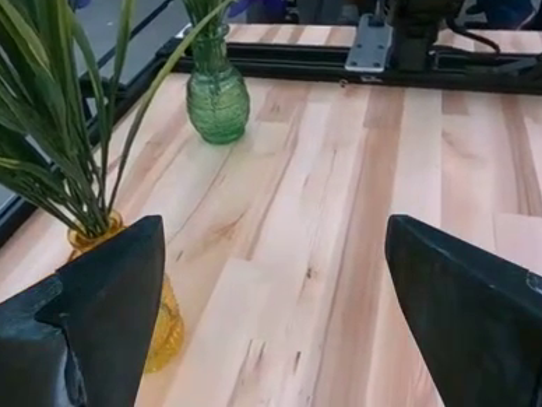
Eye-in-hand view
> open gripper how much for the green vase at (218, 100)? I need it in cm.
6.5 centimetres.
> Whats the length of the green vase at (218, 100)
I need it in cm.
13.5 centimetres.
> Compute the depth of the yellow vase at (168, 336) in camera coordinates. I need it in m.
0.332 metres.
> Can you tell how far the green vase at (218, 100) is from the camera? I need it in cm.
50.7 centimetres.
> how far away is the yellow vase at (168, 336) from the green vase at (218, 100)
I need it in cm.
26.5 centimetres.
